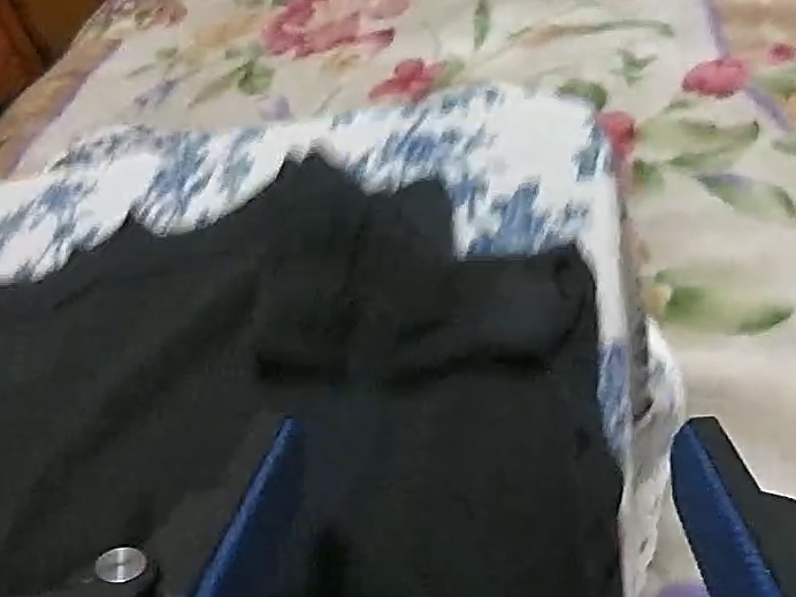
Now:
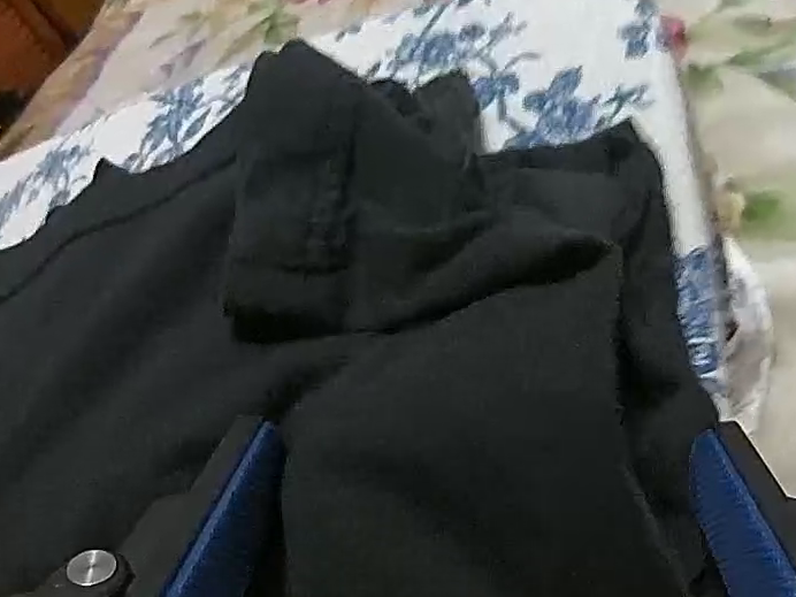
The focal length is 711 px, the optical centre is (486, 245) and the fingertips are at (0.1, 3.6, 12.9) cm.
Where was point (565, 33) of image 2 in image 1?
[528, 152]
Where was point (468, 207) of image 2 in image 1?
[449, 302]
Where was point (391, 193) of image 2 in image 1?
[387, 283]
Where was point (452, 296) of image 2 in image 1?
[434, 362]
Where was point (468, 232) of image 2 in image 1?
[448, 318]
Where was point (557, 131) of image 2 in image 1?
[514, 236]
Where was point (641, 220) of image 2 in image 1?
[575, 319]
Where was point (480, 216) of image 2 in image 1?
[457, 309]
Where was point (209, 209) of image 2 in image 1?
[231, 279]
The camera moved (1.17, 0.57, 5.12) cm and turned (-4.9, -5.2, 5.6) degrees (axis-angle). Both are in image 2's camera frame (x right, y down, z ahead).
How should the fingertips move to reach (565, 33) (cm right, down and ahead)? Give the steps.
In image 1: (528, 152)
Lens distortion: too large to triangulate
Estimated depth ≈ 23.1 cm
Right of the camera ≈ 2.7 cm
Down from the camera ≈ -7.1 cm
Offset = (right, down, depth) − fingertips = (2.7, -7.1, 23.1) − (0.1, 3.6, 12.9) = (2.6, -10.7, 10.2) cm
Between the fingers? no
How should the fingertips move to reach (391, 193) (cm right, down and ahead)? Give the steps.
In image 1: (387, 283)
Lens distortion: small
With the camera's turn undone = (387, 283) rotated by (4.9, 5.2, -5.6) degrees = (453, 228)
Disparity in x = 453 − 391 = 62 px
Pixels from centre = 453 − 486 = -33 px
Depth = (focal length × move right − pixels from centre × move ahead) / disparity = (711 × 1.17 − (-33) × 5.12) / 62 = (831.87 − (-168.96)) / 62 = 1000.83 / 62 = 16.1 cm
Right of the camera = (x − centre x) × depth / focal length = (391 − 486) × 16.1 / 711 = -2.2 cm
Down from the camera = (y − centre y) × depth / focal length = (193 − 245) × 16.1 / 711 = -1.2 cm
Offset = (right, down, depth) − fingertips = (-2.2, -1.2, 16.1) − (0.1, 3.6, 12.9) = (-2.3, -4.8, 3.2) cm
Between the fingers? no
